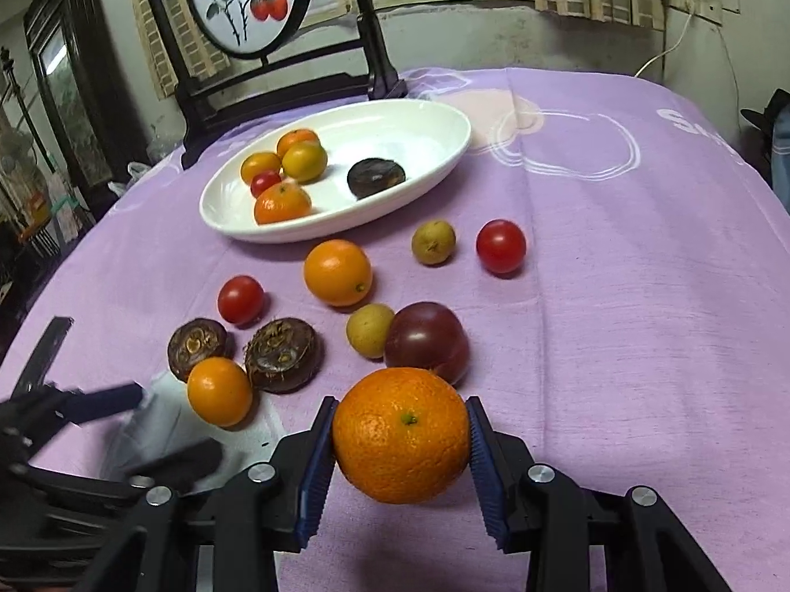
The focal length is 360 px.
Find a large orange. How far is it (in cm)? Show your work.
Position in the image: (402, 421)
Edge pixels: (332, 435), (469, 435)
Apparent span = 469 − 332 = 137 px
True span ≈ 4.0 cm
Distance from the camera = focal length × true span ÷ apparent span = 360 × 4.0 ÷ 137 = 10.5 cm
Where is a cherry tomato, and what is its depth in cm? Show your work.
Position in the image: (502, 243)
Edge pixels: (492, 220), (509, 272)
Apparent span = √((509 − 492)² + (272 − 220)²) = 55 px
True span ≈ 3.1 cm
Distance from the camera = focal length × true span ÷ apparent span = 360 × 3.1 ÷ 55 = 20.3 cm
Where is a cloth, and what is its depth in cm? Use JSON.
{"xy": [669, 340], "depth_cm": 14.6}
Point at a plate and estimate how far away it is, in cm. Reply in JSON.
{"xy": [424, 136], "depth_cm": 31.7}
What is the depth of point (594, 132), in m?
0.279
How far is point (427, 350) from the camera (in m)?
0.145
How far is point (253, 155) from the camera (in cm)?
30.2
